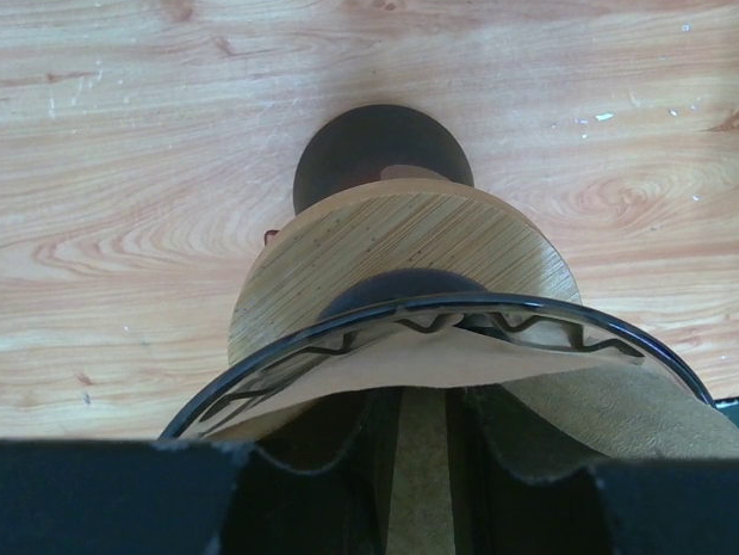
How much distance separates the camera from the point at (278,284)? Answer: 13.5 centimeters
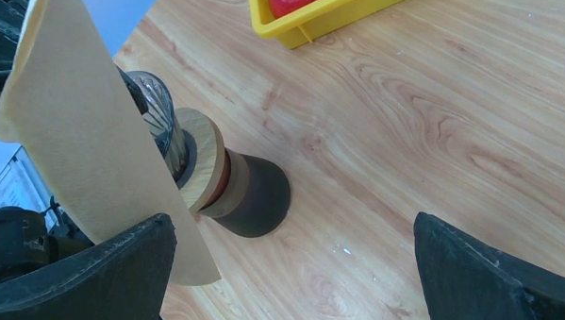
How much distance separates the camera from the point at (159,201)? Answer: 15.2 centimeters
